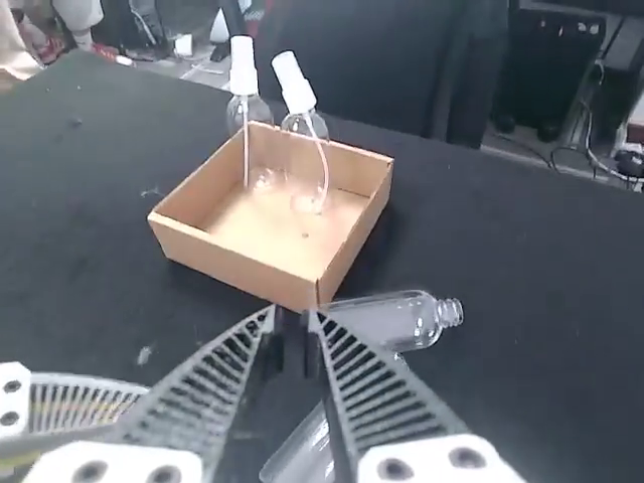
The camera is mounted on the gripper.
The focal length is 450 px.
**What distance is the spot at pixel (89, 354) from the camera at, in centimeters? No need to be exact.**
Around 33cm.

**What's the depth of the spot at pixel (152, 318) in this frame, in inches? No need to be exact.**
Around 14in.

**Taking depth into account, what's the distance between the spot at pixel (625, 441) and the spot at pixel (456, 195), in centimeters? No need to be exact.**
Around 22cm.

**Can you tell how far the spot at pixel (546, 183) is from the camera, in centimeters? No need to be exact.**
Around 42cm.

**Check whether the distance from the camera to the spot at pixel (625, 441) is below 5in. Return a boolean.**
False

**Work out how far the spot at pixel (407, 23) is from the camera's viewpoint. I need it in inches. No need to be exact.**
Around 25in.

